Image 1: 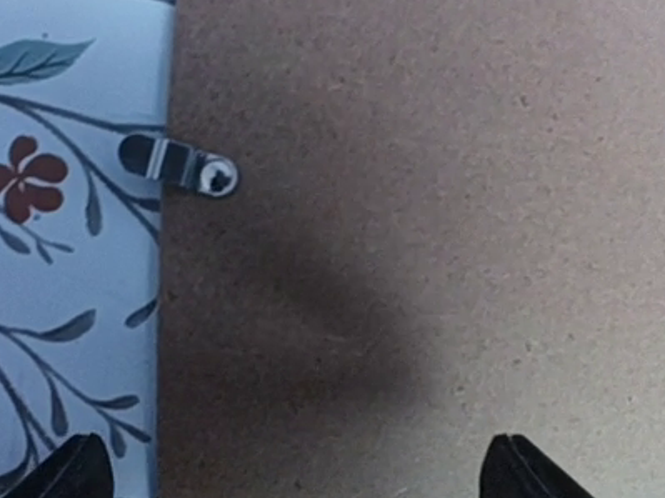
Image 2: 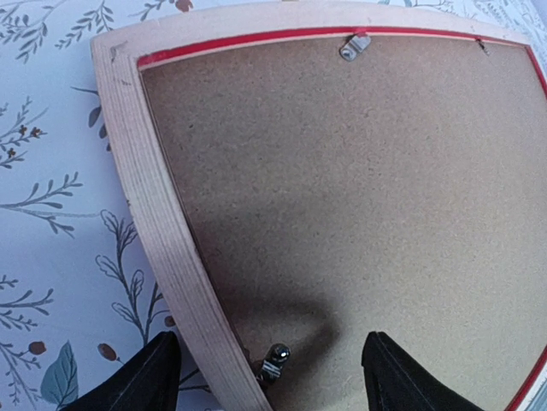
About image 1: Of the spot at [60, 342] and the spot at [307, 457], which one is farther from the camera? spot at [307, 457]
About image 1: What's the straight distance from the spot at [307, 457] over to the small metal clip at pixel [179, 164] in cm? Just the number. 6.7
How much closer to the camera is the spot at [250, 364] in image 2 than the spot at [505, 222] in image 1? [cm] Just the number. 4.3
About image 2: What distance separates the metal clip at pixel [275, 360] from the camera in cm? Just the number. 9.8
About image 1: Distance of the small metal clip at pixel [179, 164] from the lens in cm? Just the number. 10.3
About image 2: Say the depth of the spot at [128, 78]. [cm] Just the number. 8.5
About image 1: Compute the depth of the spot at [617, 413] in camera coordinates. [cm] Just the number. 15.2
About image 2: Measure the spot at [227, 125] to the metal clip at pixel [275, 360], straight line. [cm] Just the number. 9.0
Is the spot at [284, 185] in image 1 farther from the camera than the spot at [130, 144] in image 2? Yep.
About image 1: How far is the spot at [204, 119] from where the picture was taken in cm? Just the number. 10.7
